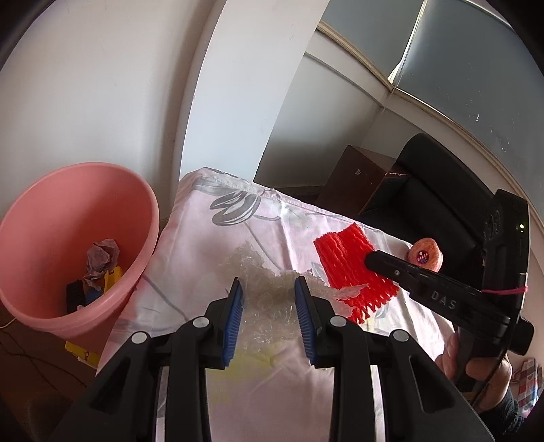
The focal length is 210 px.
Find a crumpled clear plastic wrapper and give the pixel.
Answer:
(261, 272)

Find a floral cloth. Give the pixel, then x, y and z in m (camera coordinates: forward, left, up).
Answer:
(204, 238), at (0.233, 0.076, -0.008)

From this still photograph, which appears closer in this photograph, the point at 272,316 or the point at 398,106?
the point at 272,316

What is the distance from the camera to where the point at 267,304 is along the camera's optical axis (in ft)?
0.415

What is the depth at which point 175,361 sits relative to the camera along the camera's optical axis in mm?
54

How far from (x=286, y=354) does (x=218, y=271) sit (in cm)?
10.8

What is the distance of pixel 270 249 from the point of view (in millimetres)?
262

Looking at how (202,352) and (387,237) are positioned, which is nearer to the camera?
(202,352)

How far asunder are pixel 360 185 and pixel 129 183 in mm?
684

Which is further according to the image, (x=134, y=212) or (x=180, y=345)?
(x=134, y=212)

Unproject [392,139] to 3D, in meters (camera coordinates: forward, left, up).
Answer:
(1.157, -0.825, 0.622)

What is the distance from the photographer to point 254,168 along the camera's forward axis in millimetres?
688

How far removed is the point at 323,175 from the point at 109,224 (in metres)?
1.363

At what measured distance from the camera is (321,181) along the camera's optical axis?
1.448 meters

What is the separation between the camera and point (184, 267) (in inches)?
7.65

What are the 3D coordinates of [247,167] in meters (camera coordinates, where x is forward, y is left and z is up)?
(0.666, 0.077, 0.210)

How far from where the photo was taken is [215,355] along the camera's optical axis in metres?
0.064

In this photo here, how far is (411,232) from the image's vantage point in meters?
0.874

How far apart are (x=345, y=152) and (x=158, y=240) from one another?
0.687 meters
